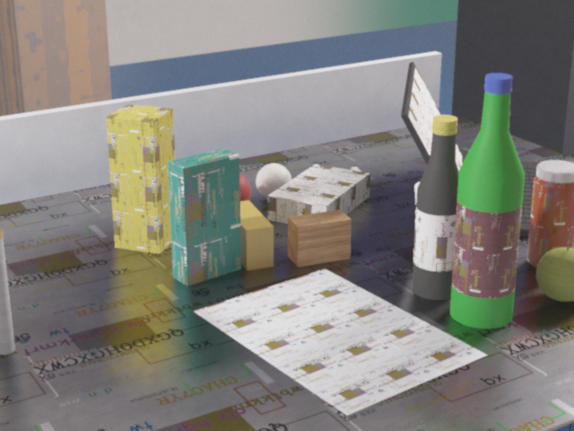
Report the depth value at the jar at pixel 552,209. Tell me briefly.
Approximately 1.38 metres.

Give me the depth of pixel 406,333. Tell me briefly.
Depth: 1.25 metres.

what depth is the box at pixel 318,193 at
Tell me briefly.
1.58 metres.

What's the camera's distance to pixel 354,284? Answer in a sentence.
The camera is 1.38 metres from pixel 354,284.

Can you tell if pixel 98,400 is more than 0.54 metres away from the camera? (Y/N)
Y.

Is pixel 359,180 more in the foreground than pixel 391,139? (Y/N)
Y.

